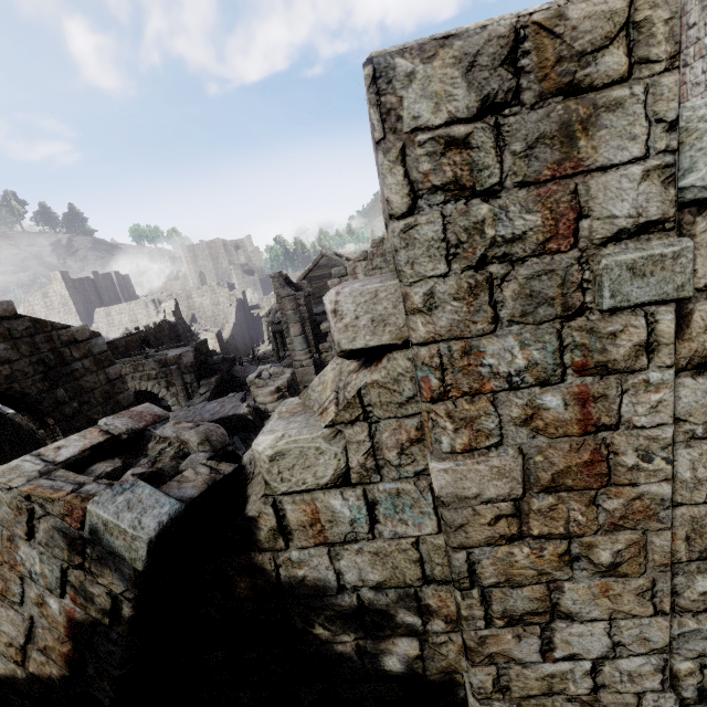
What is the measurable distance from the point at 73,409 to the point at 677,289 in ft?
40.2

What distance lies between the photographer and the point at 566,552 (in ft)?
7.02

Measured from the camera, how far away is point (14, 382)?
8.29m

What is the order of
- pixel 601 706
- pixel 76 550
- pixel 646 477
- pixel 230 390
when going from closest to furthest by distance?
pixel 646 477
pixel 76 550
pixel 601 706
pixel 230 390

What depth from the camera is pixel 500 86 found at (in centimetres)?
154

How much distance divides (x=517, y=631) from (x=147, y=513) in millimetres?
2508

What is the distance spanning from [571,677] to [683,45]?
17157 millimetres

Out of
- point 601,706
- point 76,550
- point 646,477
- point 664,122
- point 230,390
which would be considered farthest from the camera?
point 230,390

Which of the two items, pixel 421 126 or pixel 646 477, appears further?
pixel 646 477

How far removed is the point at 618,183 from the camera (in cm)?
160

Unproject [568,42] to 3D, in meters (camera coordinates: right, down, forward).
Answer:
(0.90, -1.30, 1.48)

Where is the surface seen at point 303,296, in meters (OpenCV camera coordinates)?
(-2.31, -2.61, 16.23)

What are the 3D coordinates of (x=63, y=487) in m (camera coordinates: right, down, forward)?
(-1.93, 0.89, 2.35)

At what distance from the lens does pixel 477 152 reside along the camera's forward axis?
1.61 meters

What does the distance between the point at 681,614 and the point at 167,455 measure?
13.7ft

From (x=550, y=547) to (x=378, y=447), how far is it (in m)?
1.18

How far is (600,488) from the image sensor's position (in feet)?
6.59

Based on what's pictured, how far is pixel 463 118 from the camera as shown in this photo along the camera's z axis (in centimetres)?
158

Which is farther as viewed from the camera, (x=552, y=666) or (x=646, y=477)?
(x=552, y=666)

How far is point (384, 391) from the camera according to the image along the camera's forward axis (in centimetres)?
231

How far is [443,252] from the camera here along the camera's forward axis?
1.73m

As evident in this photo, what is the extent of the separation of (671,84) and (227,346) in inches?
1393

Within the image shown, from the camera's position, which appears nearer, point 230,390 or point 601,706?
point 601,706
